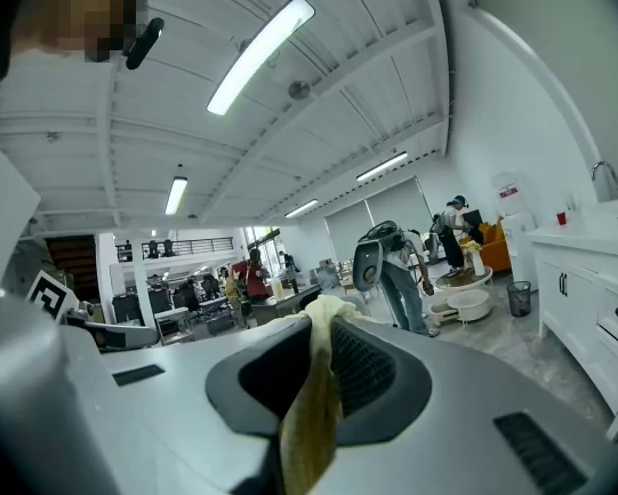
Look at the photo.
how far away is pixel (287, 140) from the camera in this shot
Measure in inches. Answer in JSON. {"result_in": 92.6}
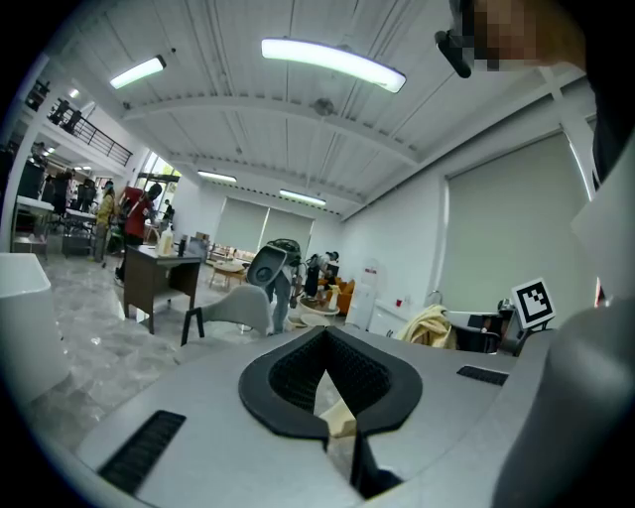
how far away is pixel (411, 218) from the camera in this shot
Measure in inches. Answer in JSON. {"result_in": 81.2}
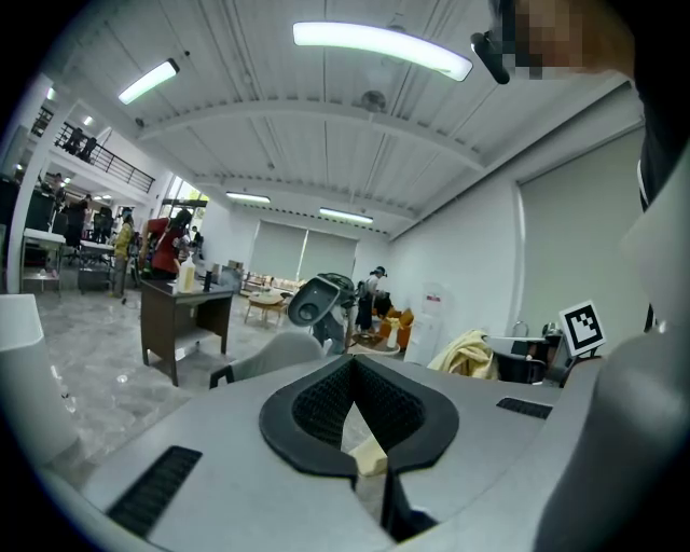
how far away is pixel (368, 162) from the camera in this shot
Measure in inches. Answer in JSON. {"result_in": 85.5}
